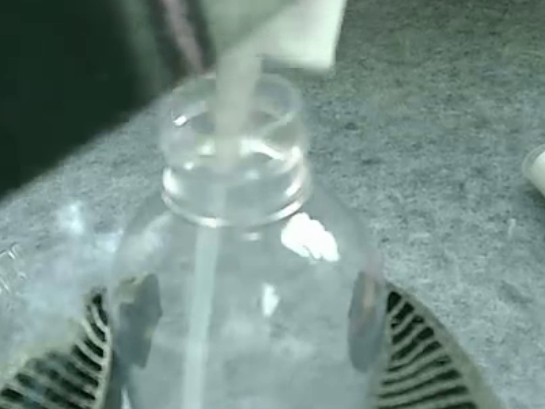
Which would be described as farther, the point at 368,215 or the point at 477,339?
the point at 368,215

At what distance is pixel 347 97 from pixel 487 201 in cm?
9.6

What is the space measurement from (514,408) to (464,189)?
9.4 cm

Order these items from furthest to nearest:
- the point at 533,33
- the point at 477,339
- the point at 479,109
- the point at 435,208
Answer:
1. the point at 533,33
2. the point at 479,109
3. the point at 435,208
4. the point at 477,339

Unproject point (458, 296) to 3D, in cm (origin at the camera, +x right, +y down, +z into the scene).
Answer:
(6.6, 3.3, 22.7)

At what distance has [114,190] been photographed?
29.5 centimetres

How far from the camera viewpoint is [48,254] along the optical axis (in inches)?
10.71

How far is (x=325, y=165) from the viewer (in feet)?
0.935

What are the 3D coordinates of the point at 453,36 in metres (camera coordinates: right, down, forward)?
(0.099, -0.093, 0.340)

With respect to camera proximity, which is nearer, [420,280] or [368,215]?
[420,280]

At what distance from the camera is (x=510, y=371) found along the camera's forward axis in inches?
8.10

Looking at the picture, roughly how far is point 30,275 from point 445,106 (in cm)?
20.8

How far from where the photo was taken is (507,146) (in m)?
0.276

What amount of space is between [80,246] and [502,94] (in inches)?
8.29

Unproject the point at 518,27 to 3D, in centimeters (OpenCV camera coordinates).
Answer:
(13.2, -9.5, 33.5)

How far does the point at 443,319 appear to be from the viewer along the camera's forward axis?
0.727 ft

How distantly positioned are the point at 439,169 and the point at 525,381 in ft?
0.326

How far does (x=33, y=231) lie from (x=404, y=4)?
0.816 feet

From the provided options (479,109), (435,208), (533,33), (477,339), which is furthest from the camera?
(533,33)

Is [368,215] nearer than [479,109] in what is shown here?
Yes

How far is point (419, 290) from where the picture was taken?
231 mm

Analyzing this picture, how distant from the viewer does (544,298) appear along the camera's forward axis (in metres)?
0.222

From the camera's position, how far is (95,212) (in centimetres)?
28.7
